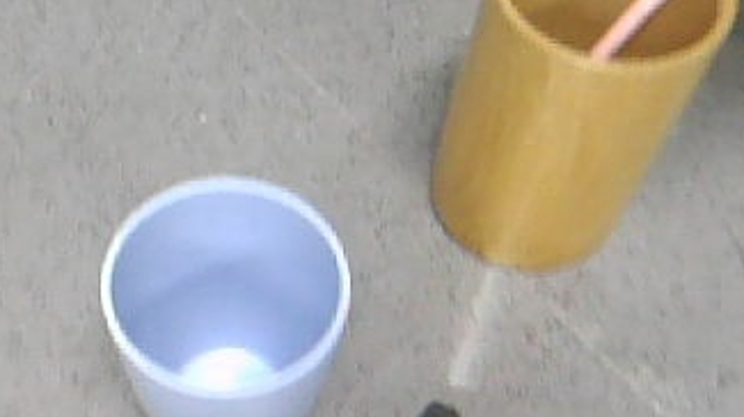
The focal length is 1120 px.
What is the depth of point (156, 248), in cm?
37.8
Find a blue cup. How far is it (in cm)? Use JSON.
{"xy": [227, 282], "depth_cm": 41.3}
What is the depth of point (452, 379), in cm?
45.0
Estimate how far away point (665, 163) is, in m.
0.500
